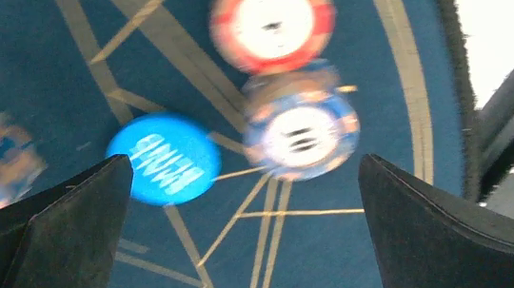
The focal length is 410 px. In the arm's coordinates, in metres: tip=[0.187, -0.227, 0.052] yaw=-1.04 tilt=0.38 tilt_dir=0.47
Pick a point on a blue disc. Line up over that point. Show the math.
Blue disc: at (168, 145)
Where the gripper would land: (246, 143)
Error right in the picture ≈ -0.035 m
Error up in the picture ≈ -0.018 m
Picture right, in the arm's axes = (cos(yaw), sin(yaw)) = (cos(-1.04), sin(-1.04)) = (0.506, -0.862)
Picture up, in the arm's axes = (-sin(yaw), cos(yaw)) = (0.862, 0.506)
Move = error right * picture right + error up * picture up = -0.035 * (0.506, -0.862) + (-0.018) * (0.862, 0.506) = (-0.033, 0.021) m
Target = tip + move = (0.187, -0.227) + (-0.033, 0.021) = (0.154, -0.206) m
Length of the move = sqrt((-0.033)^2 + 0.021^2) = 0.039 m
Lined up before moving (within 0.02 m)? 0.039 >= 0.02, so no
